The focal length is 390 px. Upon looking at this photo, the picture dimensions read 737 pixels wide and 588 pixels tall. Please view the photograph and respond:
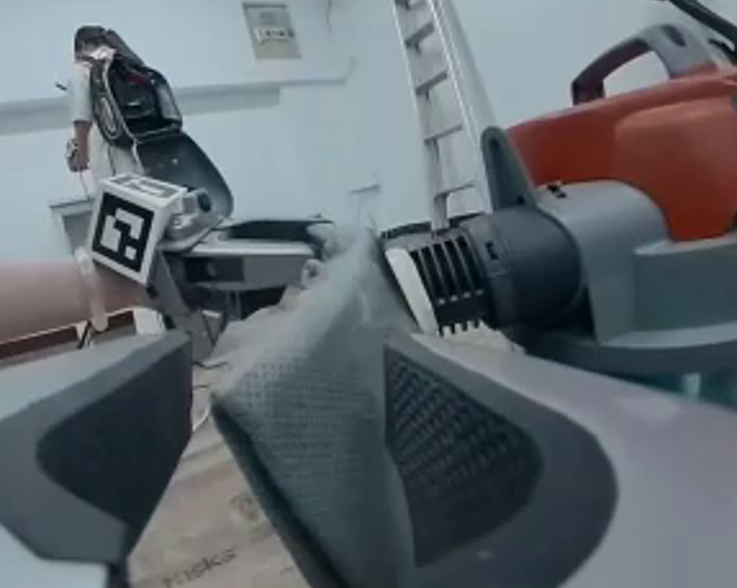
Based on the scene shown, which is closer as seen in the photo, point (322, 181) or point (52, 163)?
point (52, 163)

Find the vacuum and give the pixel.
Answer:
(715, 152)

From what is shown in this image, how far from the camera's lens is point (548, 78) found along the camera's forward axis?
2059mm

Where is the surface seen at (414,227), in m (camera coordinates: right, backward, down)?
(0.395, -3.282, -0.543)

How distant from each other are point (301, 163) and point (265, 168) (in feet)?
1.078

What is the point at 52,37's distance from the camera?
1588 millimetres

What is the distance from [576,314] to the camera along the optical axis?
0.186 meters

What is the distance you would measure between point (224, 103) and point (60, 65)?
48.55 inches

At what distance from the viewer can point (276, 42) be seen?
2.655 meters

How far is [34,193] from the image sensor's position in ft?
5.846

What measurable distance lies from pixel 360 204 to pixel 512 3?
1963 millimetres

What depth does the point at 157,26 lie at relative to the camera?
6.656 ft

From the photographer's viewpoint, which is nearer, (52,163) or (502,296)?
(502,296)

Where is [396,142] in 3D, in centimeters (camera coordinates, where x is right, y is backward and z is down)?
(26.6, -306.5, -122.4)

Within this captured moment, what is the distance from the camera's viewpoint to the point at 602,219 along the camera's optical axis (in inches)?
6.76

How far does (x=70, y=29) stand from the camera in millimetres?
1649

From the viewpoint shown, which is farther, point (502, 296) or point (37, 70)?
point (37, 70)

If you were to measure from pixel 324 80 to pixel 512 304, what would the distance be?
337.9 centimetres
